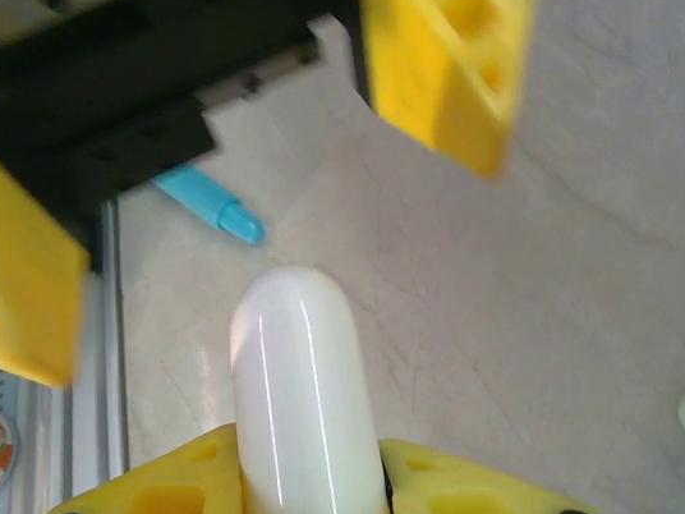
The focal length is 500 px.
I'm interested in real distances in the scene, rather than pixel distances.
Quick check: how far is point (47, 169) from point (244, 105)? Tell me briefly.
Just about 37.5 cm.
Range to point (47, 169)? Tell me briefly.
13.6 cm from the camera.
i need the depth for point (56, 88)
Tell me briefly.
Approximately 12.6 cm.
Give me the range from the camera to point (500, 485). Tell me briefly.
7.0 cm.
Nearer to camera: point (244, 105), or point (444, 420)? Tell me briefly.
Going with point (444, 420).
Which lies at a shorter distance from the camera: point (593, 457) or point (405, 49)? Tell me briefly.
Point (405, 49), I think.
